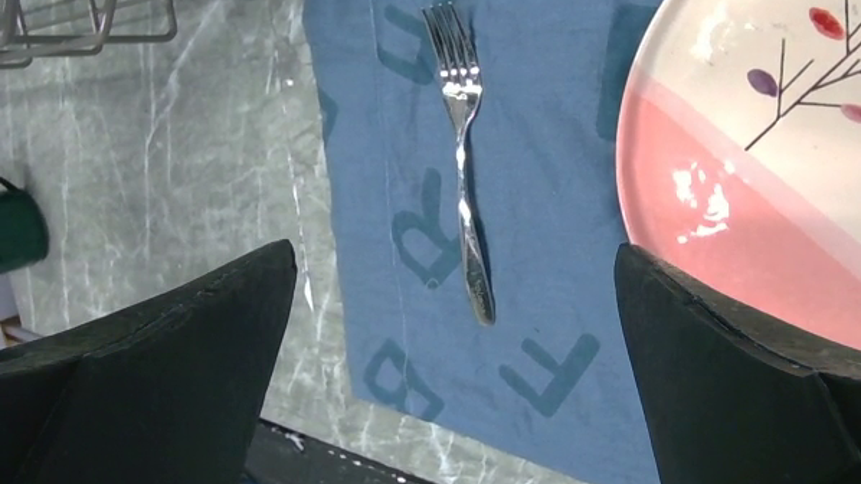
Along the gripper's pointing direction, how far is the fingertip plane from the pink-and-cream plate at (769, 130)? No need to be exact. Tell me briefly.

7 cm or so.

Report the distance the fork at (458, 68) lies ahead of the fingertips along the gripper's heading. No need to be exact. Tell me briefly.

About 14 cm along the axis.

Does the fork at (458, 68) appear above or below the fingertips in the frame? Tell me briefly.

In the frame, the fork at (458, 68) is above the fingertips.

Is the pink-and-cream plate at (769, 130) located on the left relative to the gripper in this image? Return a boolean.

false

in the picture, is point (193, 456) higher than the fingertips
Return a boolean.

False.

